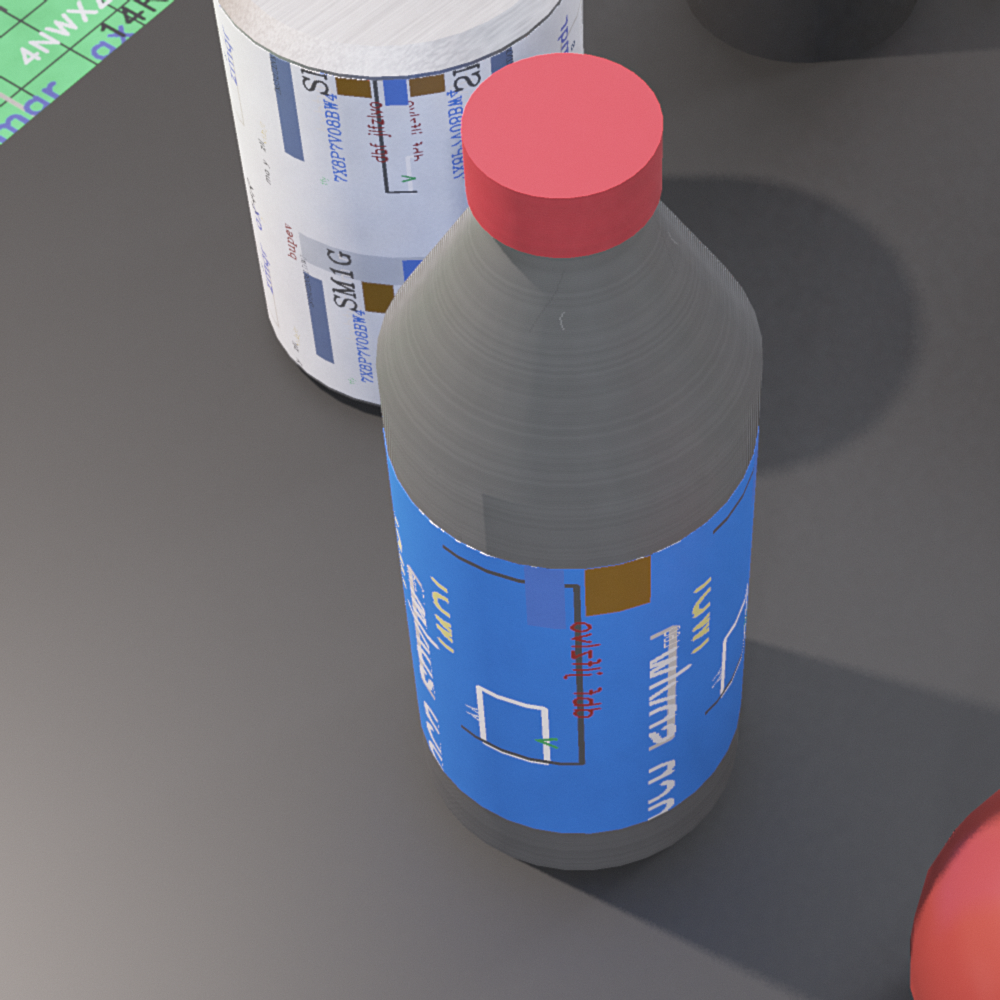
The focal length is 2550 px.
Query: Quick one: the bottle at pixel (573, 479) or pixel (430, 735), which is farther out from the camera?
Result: Pixel (430, 735)
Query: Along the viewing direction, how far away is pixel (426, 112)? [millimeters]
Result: 490 millimetres
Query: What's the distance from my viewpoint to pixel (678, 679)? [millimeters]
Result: 453 millimetres
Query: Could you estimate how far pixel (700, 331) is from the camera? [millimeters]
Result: 401 millimetres
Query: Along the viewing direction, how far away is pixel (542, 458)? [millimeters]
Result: 399 millimetres
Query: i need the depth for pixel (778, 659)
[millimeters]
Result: 526 millimetres
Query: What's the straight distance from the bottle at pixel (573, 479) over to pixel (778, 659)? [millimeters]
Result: 139 millimetres
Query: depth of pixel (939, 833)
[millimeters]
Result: 501 millimetres
